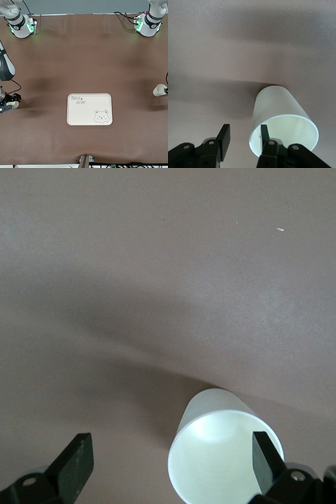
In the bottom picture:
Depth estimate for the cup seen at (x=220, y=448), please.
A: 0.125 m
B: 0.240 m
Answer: B: 0.240 m
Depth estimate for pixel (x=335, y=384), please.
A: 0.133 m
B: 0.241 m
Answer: B: 0.241 m
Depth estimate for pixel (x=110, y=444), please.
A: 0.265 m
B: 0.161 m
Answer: A: 0.265 m
